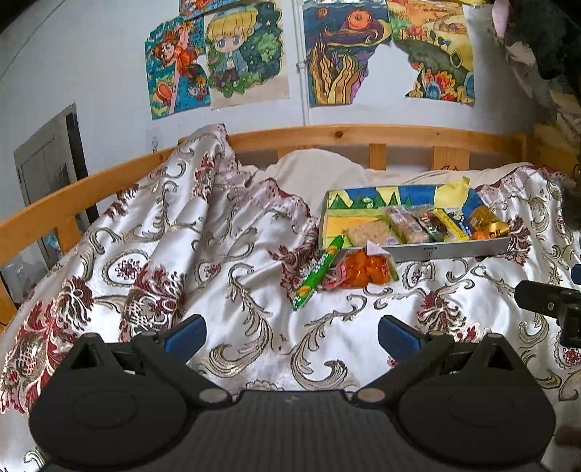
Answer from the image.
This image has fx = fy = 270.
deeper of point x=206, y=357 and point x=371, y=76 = point x=371, y=76
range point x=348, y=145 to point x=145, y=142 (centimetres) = 73.6
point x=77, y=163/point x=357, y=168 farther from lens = point x=77, y=163
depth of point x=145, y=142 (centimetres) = 84.4
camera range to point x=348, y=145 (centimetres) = 69.7
